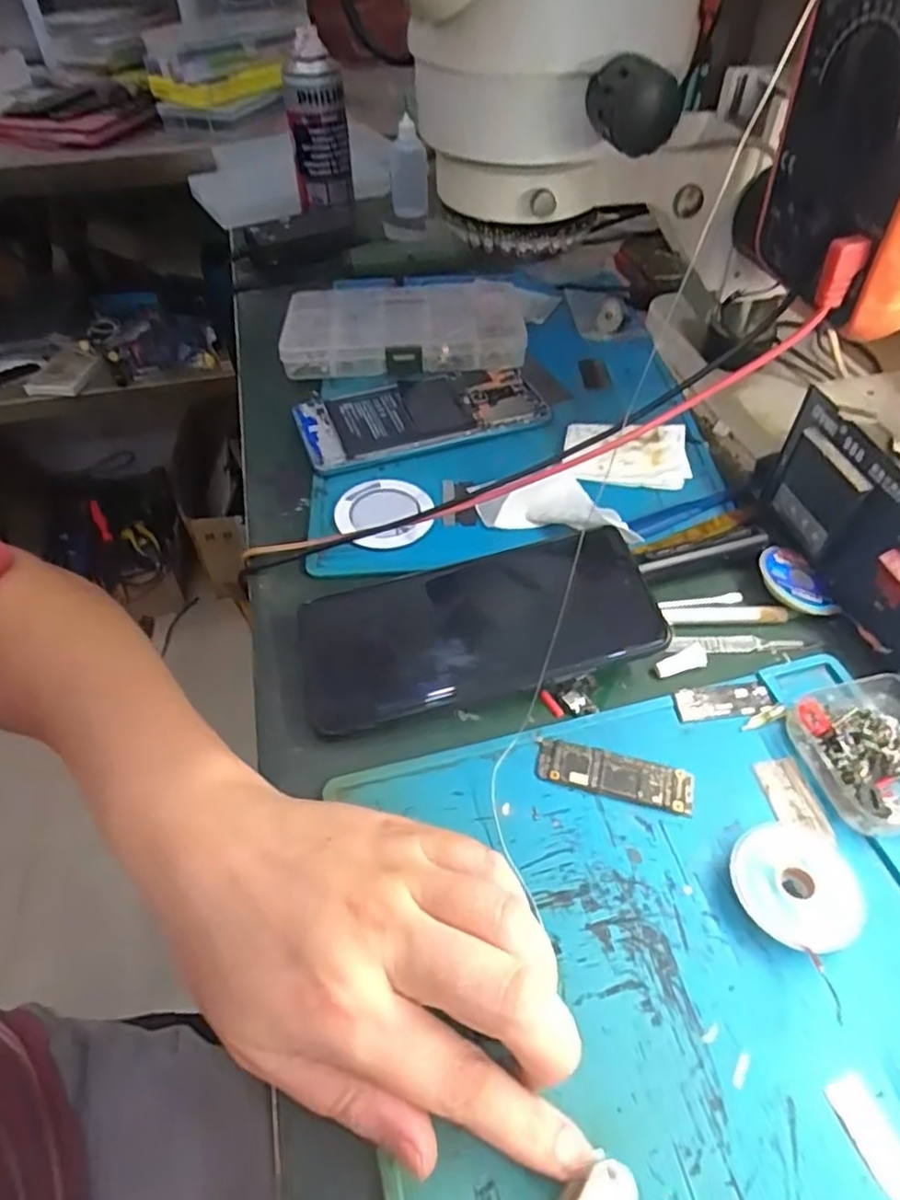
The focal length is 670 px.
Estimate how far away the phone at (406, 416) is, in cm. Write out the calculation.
Edges: (301, 439), (531, 386)
Actual size parallel to the image plane ≈ 15.7 cm
Apparent size = sqrt((531 - 301)^2 + (439 - 386)^2) = 236 px
Distance from the camera = focal length * actual size / apparent size = 670 * 15.7 / 236 = 44.6 cm
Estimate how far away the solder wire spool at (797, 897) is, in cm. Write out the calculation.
Edges: (732, 888), (860, 888)
Actual size parallel to the image plane ≈ 4.8 cm
Apparent size = 860 - 732 = 128 px
Distance from the camera = focal length * actual size / apparent size = 670 * 4.8 / 128 = 25.1 cm
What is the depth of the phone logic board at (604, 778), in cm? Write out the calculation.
Edges: (536, 756), (693, 796)
Actual size parallel to the image plane ≈ 6.9 cm
Apparent size = sqrt((693 - 536)^2 + (796 - 756)^2) = 162 px
Distance from the camera = focal length * actual size / apparent size = 670 * 6.9 / 162 = 28.5 cm
